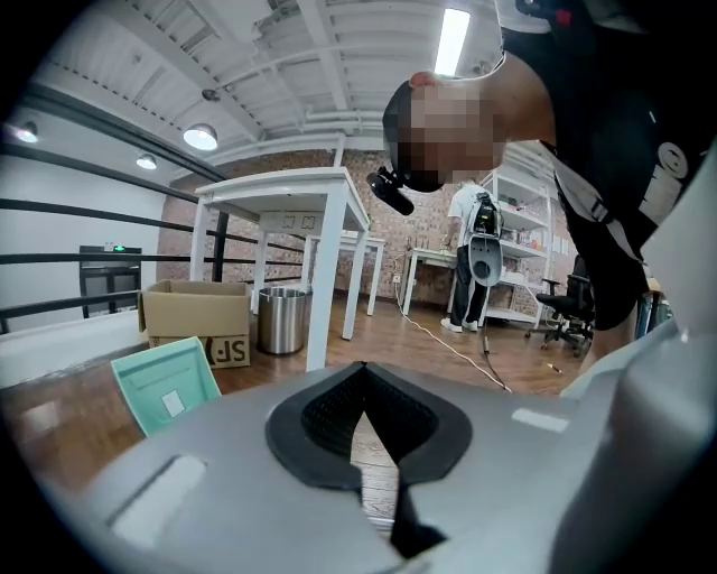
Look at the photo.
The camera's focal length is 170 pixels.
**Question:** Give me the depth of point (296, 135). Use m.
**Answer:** 2.45

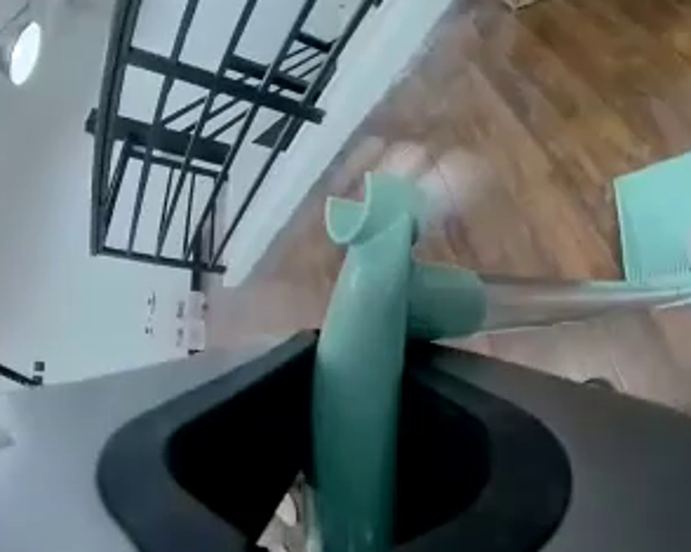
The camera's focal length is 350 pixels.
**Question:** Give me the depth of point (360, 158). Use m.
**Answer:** 1.29

